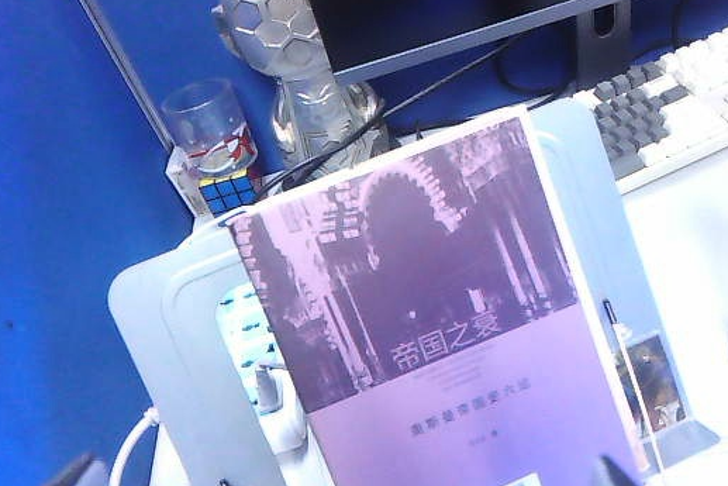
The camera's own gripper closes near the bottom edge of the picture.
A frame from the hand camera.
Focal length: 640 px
the purple book near (437, 320) lateral displacement from the gripper axis - 0.9 inches right
the purple book near (437, 320) along-axis offset from the fingertips - 7.2 inches
